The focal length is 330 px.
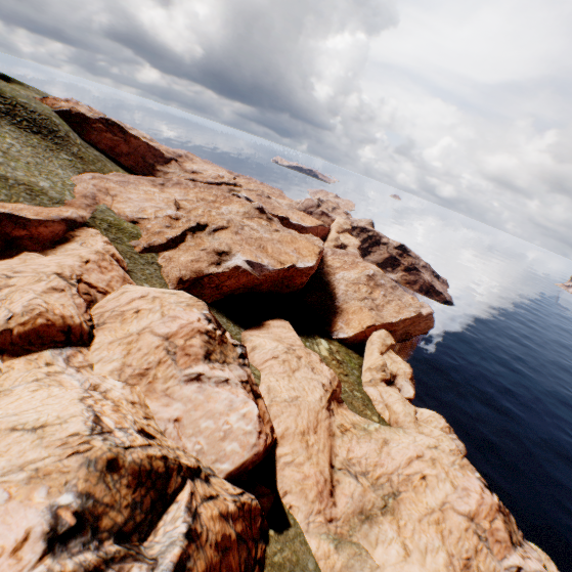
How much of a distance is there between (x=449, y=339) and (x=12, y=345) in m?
74.7

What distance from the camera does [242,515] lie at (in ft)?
55.4

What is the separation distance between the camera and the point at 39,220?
29261 millimetres

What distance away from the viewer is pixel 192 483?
1453cm

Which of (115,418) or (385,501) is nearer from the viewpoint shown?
(115,418)

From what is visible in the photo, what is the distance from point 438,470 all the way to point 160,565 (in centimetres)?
2288

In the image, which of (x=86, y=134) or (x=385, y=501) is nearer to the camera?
(x=385, y=501)

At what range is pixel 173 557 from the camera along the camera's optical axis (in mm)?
10903

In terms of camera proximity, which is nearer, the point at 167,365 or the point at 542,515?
the point at 167,365

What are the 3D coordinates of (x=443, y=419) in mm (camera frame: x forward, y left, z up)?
(43654, -20978, -17771)

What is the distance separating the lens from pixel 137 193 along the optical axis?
51.3 m

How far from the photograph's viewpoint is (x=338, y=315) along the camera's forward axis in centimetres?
5667

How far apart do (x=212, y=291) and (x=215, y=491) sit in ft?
85.4

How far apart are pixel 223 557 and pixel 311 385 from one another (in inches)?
746

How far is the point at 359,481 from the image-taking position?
82.5ft

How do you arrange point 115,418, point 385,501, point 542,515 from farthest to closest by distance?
point 542,515
point 385,501
point 115,418

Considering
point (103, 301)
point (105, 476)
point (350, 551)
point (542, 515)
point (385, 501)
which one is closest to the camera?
point (105, 476)

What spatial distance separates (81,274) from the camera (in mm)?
26497

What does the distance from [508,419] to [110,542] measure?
198ft

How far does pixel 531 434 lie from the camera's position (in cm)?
5107

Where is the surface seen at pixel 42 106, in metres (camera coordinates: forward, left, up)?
(57.62, 42.95, 31.50)

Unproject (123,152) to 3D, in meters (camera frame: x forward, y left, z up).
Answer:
(68.27, 33.97, 27.68)

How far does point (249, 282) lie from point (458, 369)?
4422cm
